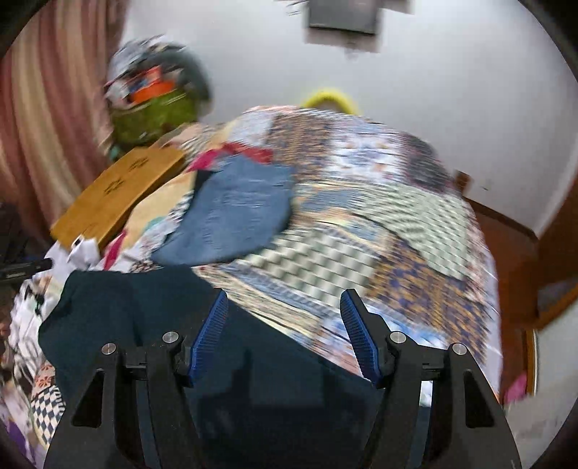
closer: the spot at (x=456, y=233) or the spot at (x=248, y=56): the spot at (x=456, y=233)
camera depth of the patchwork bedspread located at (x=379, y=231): 327 mm
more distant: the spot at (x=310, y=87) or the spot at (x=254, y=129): the spot at (x=310, y=87)
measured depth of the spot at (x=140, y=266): 360 mm
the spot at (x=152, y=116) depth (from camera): 1073 mm
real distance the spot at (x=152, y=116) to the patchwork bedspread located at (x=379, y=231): 1437 mm
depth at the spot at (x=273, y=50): 989 mm
